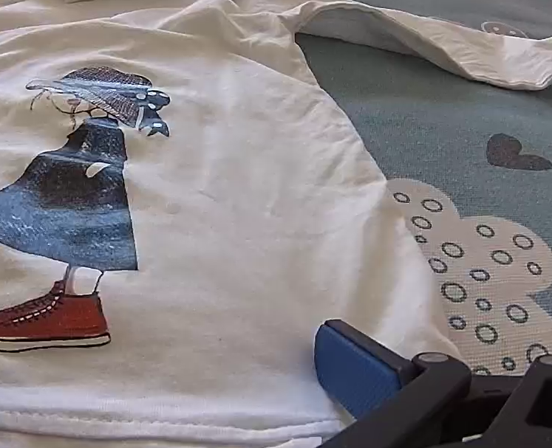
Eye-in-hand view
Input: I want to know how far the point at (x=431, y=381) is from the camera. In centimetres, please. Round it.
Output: 9 cm
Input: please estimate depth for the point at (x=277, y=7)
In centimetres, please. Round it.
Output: 38 cm
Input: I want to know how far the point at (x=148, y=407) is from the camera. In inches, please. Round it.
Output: 5 in
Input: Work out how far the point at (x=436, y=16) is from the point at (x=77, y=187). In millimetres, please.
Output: 440 mm
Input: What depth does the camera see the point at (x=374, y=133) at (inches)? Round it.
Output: 10 in
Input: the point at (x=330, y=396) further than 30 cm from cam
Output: no
